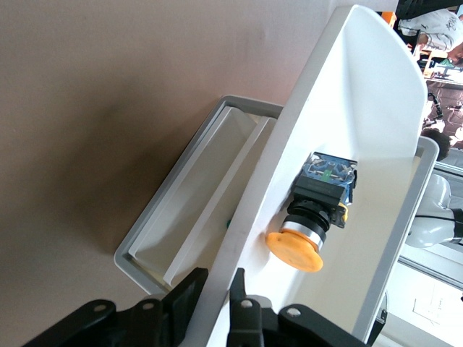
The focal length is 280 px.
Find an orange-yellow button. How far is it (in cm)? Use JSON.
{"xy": [293, 249], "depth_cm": 19.5}
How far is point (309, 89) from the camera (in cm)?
17.3
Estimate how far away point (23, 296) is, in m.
0.282
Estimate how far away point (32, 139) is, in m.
0.241
